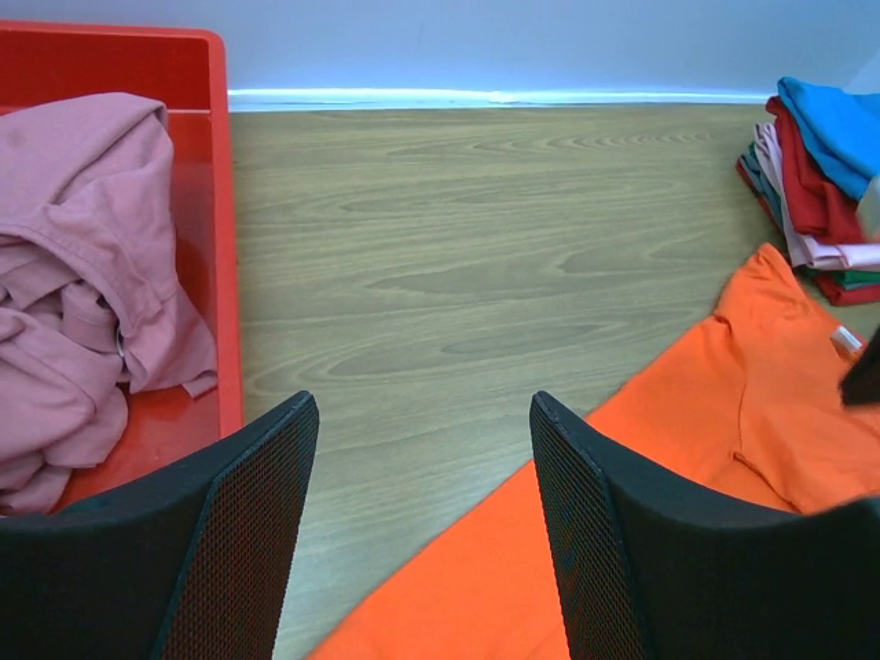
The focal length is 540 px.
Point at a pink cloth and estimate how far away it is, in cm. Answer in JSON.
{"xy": [99, 315], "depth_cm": 33.1}
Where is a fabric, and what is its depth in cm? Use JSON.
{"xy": [820, 209], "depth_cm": 54.4}
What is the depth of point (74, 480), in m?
0.351
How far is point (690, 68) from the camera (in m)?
0.704
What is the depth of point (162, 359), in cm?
36.2
